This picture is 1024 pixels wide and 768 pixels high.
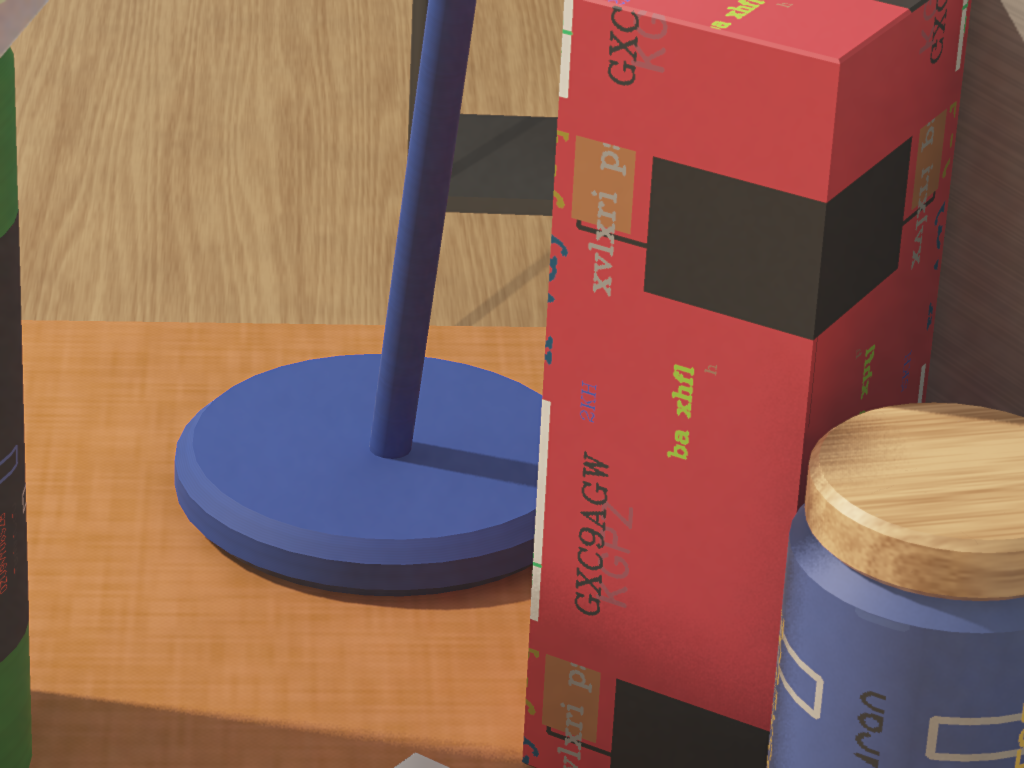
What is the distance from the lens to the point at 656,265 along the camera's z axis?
76.4 cm

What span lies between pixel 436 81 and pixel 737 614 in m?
0.163

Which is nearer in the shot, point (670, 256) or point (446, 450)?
point (670, 256)

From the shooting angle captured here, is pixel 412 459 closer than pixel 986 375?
No

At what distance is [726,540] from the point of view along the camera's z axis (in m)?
0.784

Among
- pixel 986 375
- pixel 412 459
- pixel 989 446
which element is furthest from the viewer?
pixel 412 459

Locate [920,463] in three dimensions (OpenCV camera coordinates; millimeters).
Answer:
(89, 17, 731)

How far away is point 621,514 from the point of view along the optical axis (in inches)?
31.39

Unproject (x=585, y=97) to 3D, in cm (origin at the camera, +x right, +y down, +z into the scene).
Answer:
(1.7, -6.5, 75.7)

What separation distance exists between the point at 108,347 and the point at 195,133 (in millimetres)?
2307

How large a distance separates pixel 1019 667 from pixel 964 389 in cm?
12.0

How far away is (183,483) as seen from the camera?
3.075 ft

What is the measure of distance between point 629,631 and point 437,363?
0.207m

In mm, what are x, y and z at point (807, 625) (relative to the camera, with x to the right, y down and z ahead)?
(64, 53, 730)

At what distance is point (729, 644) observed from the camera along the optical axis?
0.796 m

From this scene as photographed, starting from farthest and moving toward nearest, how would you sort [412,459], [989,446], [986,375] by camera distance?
1. [412,459]
2. [986,375]
3. [989,446]

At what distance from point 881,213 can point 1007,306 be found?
4.9cm

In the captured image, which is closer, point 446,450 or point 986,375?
point 986,375

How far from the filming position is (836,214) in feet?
2.434

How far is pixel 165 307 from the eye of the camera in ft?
9.772

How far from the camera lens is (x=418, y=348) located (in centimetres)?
91.8

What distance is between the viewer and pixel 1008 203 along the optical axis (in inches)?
31.03

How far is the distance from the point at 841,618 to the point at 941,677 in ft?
0.081
